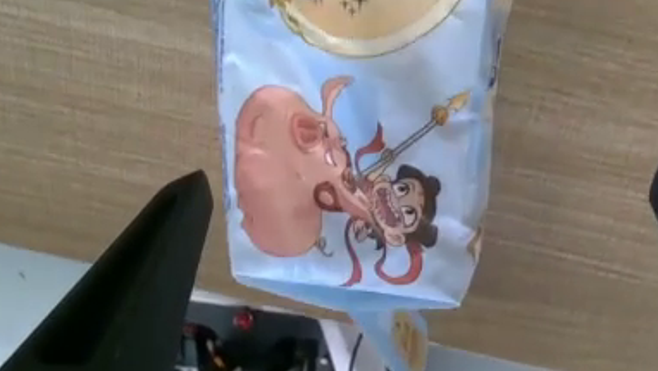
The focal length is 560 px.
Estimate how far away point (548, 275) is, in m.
0.263
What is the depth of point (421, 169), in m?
0.144
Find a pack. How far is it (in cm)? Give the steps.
Pixel: (352, 95)
Edges: (223, 153), (491, 153)
Span in pixels = 491 - 223 = 268 px
Physical span ≈ 7.2 cm
Distance from the camera = focal length · physical span / span in pixels = 560 · 7.2 / 268 = 15.0 cm
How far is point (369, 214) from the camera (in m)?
0.149
